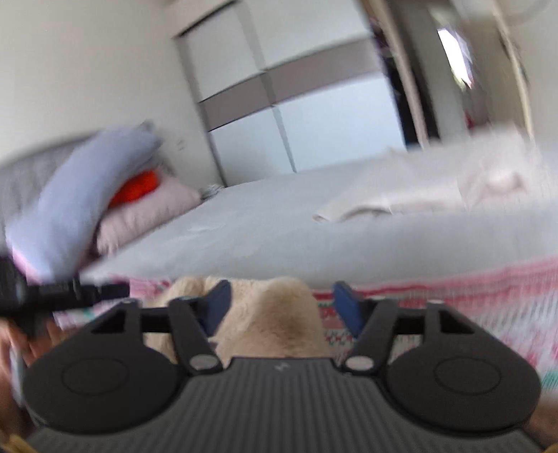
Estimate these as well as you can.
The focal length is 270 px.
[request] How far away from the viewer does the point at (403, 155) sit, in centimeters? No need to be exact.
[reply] 77 cm from the camera.
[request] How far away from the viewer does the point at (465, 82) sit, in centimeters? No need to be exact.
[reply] 251 cm from the camera.
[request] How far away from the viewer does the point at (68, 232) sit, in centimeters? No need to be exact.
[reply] 73 cm from the camera.
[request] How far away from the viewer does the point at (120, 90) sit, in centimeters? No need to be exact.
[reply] 153 cm from the camera.
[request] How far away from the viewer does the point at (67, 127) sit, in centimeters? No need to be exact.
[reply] 120 cm from the camera.
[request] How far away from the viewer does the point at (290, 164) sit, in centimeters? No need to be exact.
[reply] 204 cm from the camera.
